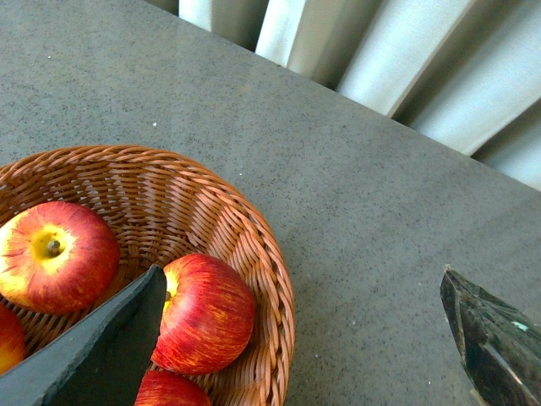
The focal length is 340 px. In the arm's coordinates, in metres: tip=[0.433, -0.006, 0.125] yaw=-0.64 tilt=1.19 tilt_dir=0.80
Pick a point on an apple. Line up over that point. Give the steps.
Apple: at (59, 249)
Spot straight below the gripper: (214, 363)
Error right in the picture: about -0.100 m
Error up in the picture: about 0.055 m
Picture right, in the arm's axes = (cos(yaw), sin(yaw)) = (cos(-0.64), sin(-0.64)) = (0.802, -0.597)
Picture up, in the arm's axes = (-sin(yaw), cos(yaw)) = (0.597, 0.802)
Move = error right * picture right + error up * picture up = -0.100 * (0.802, -0.597) + 0.055 * (0.597, 0.802) = (-0.047, 0.104) m
Goal = tip + move = (0.433, -0.006) + (-0.047, 0.104) = (0.386, 0.098) m
Length of the move = sqrt((-0.047)^2 + 0.104^2) = 0.114 m
Lined up before moving (within 0.02 m)? 0.114 >= 0.02, so no
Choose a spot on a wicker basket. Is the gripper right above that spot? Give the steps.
Wicker basket: at (167, 209)
Spot straight below the gripper: (214, 363)
Error right in the picture: about -0.045 m
Error up in the picture: about 0.120 m
Picture right, in the arm's axes = (cos(yaw), sin(yaw)) = (cos(-0.64), sin(-0.64)) = (0.802, -0.597)
Picture up, in the arm's axes = (-sin(yaw), cos(yaw)) = (0.597, 0.802)
Move = error right * picture right + error up * picture up = -0.045 * (0.802, -0.597) + 0.120 * (0.597, 0.802) = (0.036, 0.123) m
Goal = tip + move = (0.433, -0.006) + (0.036, 0.123) = (0.469, 0.117) m
Length of the move = sqrt(0.036^2 + 0.123^2) = 0.128 m
Lined up (within 0.02 m)? 0.128 >= 0.02, so no
